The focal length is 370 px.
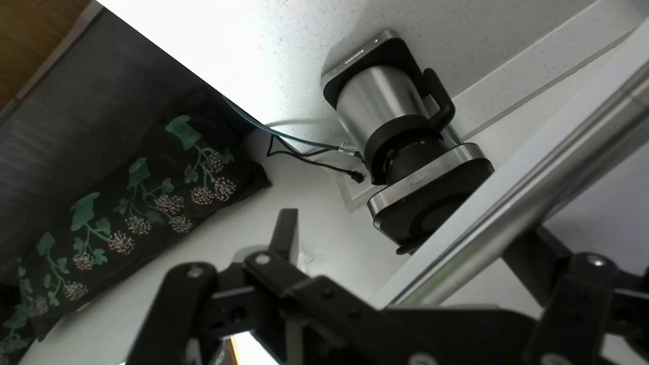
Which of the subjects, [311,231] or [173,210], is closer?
[311,231]

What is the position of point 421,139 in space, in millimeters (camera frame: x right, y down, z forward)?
(143, -68, 564)

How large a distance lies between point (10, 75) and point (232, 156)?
1.03 meters

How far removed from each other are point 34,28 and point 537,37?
157.8cm

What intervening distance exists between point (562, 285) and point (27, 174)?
145.8cm

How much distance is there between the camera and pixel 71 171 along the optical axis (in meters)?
1.19

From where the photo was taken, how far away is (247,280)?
0.11 m

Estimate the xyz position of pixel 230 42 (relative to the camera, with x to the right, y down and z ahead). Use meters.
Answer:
(-0.159, -0.232, 0.610)

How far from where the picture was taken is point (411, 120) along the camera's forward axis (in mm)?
583

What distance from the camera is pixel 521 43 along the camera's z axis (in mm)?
768

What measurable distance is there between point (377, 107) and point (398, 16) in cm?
16.9

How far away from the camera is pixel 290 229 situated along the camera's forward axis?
5.36 inches

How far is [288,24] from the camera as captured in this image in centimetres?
61.2

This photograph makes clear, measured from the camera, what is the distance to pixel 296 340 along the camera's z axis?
0.10 metres

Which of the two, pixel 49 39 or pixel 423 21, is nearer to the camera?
pixel 423 21

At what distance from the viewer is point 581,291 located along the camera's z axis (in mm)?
93

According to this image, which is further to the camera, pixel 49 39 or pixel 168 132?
pixel 49 39

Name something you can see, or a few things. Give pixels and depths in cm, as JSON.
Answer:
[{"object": "black leaf-printed cushion", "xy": [152, 202], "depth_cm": 110.6}]
